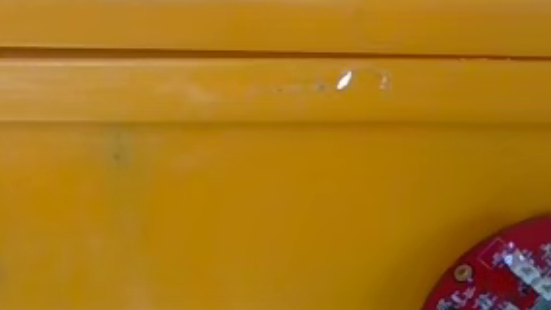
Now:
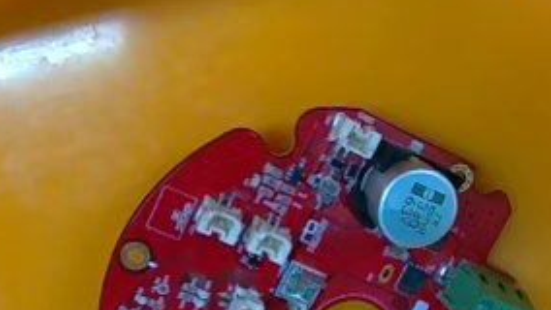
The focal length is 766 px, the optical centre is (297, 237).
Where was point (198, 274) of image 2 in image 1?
[492, 291]
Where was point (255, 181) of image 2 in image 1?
[547, 246]
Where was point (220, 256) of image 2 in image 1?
[508, 284]
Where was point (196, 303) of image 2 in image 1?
[483, 307]
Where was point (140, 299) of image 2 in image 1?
[454, 297]
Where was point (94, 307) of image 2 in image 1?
[403, 287]
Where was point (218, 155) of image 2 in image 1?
[532, 227]
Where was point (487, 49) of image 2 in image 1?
out of view
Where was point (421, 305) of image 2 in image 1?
out of view
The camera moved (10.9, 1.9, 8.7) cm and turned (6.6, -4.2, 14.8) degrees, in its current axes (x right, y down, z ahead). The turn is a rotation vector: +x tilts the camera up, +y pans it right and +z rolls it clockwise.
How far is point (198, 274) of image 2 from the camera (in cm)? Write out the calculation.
Match in image 1: (492, 291)
Lens distortion: small
Corrected for the turn = (492, 291) rotated by (-6.6, 4.2, -14.8) degrees = (574, 321)
Parallax in x = 574 - 198 = 376 px
Pixels from centre = 574 - 297 = 277 px
Depth = (focal length * move right - pixels from centre * move ahead) / parallax = (766 * 10.9 - 277 * 8.7) / 376 = (8349.4 - 2409.9) / 376 = 5939.5 / 376 = 15.8 cm
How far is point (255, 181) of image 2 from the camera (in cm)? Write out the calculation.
Match in image 1: (547, 246)
Lens distortion: small
Corrected for the turn = (547, 246) rotated by (-6.6, 4.2, -14.8) degrees = (616, 261)
Parallax in x = 616 - 255 = 361 px
Pixels from centre = 616 - 297 = 319 px
Depth = (focal length * move right - pixels from centre * move ahead) / parallax = (766 * 10.9 - 319 * 8.7) / 361 = (8349.4 - 2775.3) / 361 = 5574.1 / 361 = 15.4 cm
